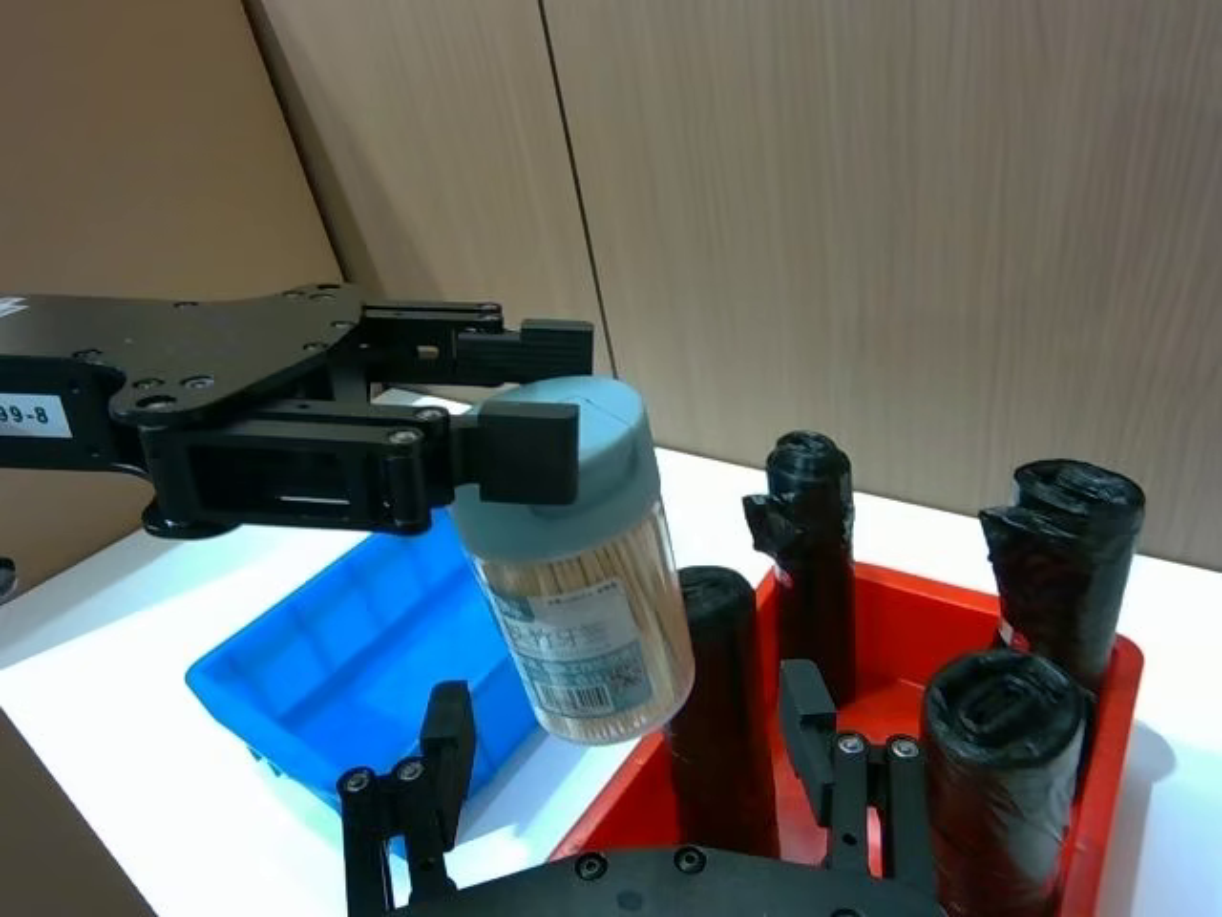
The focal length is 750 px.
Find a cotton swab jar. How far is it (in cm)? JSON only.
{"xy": [583, 612], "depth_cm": 16.6}
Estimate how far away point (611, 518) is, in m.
0.159
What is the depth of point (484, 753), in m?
0.414
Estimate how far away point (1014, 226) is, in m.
0.433
